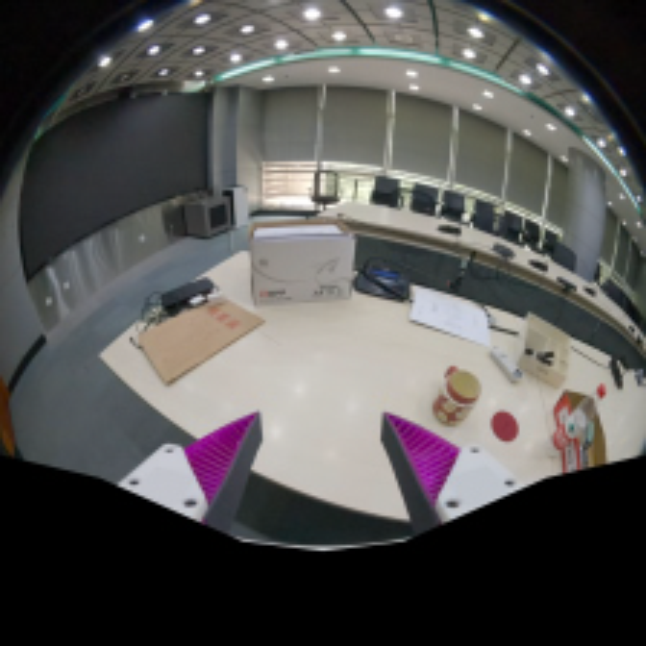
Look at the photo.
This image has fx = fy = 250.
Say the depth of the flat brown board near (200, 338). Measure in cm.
That's 64.2 cm.
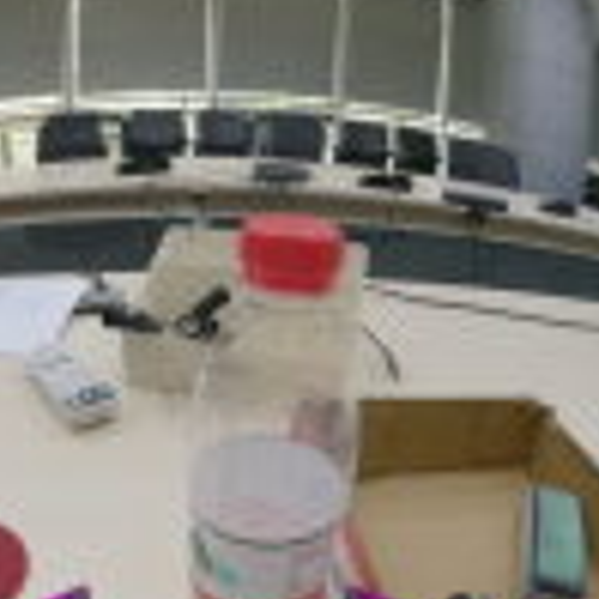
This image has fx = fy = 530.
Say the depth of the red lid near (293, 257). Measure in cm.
That's 15.4 cm.
